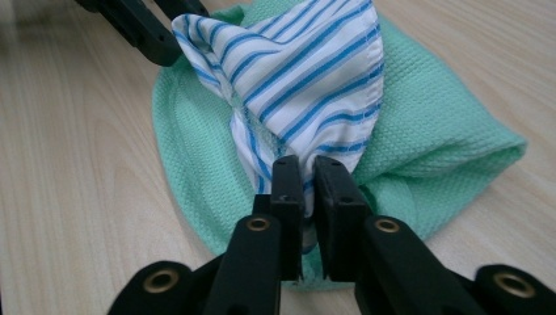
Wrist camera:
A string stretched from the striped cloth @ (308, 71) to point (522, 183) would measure 10.6cm.
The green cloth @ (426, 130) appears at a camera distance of 11.5cm.
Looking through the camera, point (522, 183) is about 12.4cm away.
